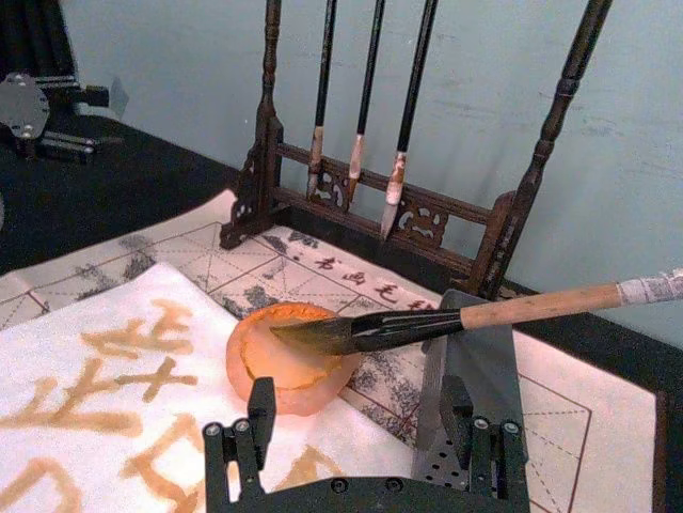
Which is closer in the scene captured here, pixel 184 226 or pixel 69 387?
pixel 69 387

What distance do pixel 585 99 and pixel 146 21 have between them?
638mm

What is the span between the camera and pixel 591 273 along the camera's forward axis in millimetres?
410

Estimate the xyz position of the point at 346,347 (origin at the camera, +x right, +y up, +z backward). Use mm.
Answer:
(5, -60, -277)

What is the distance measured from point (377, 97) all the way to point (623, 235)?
0.287 meters

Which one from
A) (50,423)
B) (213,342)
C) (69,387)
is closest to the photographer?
(50,423)

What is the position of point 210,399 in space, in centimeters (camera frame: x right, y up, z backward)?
(-8.4, -9.4, -27.5)

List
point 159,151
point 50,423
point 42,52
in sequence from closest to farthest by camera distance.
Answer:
point 50,423, point 159,151, point 42,52

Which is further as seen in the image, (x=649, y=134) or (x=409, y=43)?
(x=409, y=43)

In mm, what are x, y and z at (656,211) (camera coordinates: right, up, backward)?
(276, 40, -362)

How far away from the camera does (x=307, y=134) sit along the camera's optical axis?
1.794ft

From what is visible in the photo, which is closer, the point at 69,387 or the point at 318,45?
the point at 69,387

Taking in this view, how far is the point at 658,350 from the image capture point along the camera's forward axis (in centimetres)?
38.0

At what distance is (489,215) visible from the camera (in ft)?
1.068

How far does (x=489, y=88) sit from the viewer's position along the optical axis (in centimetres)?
40.3

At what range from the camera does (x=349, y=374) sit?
0.295 meters

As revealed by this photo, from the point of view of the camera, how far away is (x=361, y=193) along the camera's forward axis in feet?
1.756

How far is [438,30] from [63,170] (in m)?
0.515

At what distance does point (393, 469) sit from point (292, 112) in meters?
0.447

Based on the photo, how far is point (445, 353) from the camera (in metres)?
0.249

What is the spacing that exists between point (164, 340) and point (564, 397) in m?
0.301

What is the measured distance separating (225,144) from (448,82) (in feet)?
1.198

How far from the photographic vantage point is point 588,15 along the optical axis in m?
0.251
